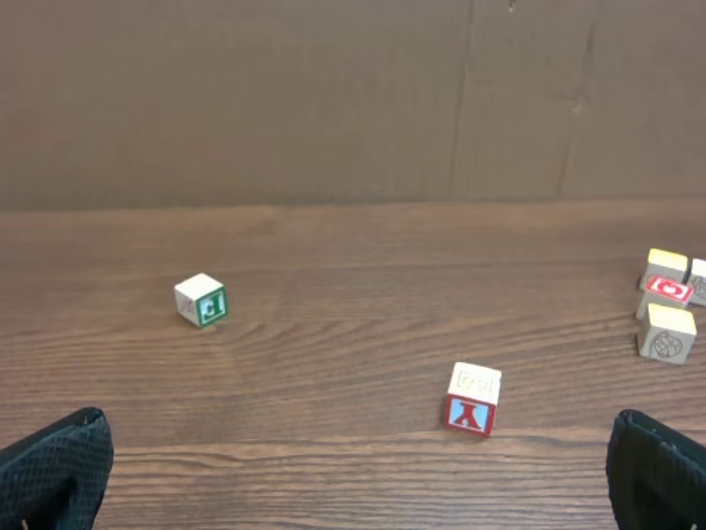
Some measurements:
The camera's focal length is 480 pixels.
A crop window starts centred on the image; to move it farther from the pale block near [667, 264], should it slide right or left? left
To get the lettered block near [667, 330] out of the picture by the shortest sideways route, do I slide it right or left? right
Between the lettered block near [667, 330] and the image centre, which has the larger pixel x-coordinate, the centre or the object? the object
